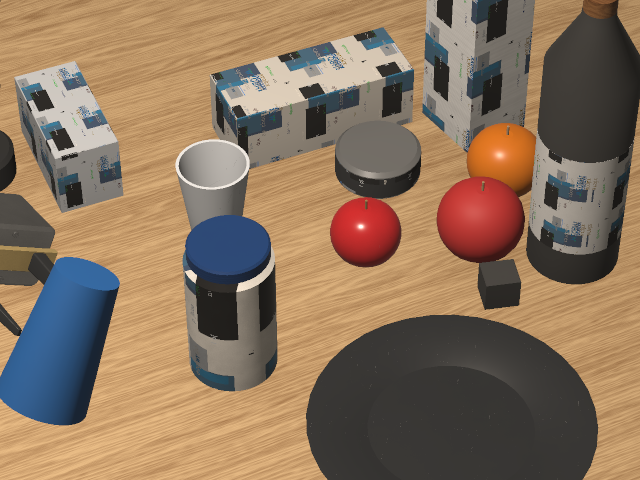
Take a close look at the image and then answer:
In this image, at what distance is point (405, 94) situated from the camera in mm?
2099

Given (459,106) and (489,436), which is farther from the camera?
(459,106)

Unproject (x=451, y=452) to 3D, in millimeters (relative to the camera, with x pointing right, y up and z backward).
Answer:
(115, -185, -1814)

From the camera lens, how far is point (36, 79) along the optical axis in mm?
2068

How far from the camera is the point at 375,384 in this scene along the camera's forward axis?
6.125 ft

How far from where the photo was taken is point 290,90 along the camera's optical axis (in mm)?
2058

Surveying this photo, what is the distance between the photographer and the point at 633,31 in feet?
7.331

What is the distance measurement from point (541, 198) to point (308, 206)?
24.9 cm

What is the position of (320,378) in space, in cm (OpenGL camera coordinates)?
(0.0, -12.4, -186.2)

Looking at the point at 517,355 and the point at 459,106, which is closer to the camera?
the point at 517,355

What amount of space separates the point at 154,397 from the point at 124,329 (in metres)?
0.089

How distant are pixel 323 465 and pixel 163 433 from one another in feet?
0.491

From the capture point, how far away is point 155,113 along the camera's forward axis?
2142 millimetres

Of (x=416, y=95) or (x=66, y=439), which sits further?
(x=416, y=95)

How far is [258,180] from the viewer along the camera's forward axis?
2.069m

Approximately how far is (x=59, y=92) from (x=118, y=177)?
10.5 cm

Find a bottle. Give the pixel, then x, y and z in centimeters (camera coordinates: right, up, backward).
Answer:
(584, 147), at (23.4, 8.2, -184.4)

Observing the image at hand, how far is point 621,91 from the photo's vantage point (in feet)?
5.922
